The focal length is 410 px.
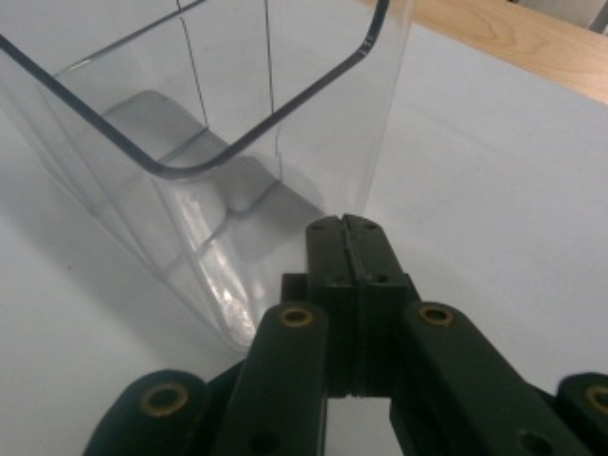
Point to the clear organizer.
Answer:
[187,143]

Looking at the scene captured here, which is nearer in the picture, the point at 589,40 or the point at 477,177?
the point at 477,177

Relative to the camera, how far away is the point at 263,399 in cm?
5.3

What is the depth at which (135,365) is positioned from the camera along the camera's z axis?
12.6cm

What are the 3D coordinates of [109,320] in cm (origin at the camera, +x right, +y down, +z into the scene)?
(-6.4, 3.0, 13.4)

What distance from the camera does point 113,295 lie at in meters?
0.139

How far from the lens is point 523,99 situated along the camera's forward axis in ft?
0.639

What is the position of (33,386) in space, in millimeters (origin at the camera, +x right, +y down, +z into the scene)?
(-81, 48, 123)

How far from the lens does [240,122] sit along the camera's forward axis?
187mm

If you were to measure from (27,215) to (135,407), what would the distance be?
13.5 cm

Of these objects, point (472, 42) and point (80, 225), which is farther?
point (472, 42)

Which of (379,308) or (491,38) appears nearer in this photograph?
(379,308)

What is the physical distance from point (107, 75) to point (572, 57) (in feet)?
0.854

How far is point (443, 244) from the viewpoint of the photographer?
0.496ft

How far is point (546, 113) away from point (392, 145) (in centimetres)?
7.7

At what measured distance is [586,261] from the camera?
14.8 centimetres

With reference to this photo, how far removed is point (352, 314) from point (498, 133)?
14.2cm

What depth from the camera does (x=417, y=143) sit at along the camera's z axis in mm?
179
